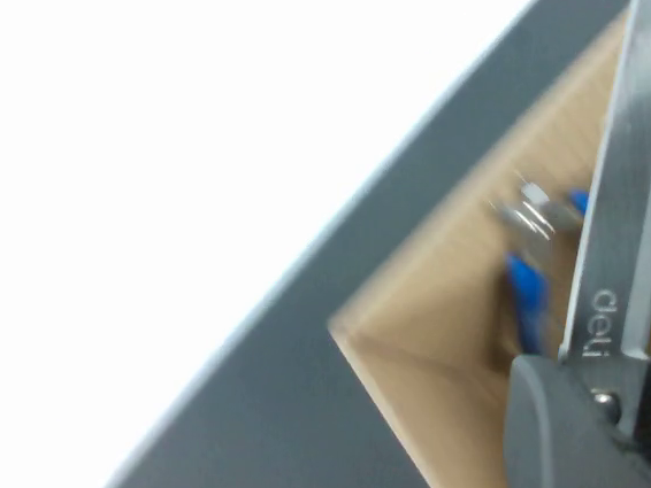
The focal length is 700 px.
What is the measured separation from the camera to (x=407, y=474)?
1.333 feet

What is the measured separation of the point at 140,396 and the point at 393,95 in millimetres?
318

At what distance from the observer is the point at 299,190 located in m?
0.54

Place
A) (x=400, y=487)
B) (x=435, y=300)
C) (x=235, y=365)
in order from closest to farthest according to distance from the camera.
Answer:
(x=435, y=300) → (x=400, y=487) → (x=235, y=365)

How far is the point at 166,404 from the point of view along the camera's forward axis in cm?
55.6

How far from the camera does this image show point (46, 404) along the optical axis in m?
0.57

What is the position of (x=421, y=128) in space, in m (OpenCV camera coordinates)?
(0.064, -0.078, 0.471)

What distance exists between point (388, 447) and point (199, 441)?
0.17m

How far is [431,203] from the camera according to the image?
0.45 metres

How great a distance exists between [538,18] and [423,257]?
22.6 centimetres

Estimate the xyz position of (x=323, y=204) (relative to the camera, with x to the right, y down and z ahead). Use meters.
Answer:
(-0.001, -0.029, 0.510)

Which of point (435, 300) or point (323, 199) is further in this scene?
point (323, 199)

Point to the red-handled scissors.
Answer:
(636, 176)

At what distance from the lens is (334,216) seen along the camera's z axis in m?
0.50

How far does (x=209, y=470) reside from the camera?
0.51 metres

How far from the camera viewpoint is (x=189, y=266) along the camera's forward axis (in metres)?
0.55

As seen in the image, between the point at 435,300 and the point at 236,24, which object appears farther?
the point at 236,24

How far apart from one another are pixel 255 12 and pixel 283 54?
3.4 cm
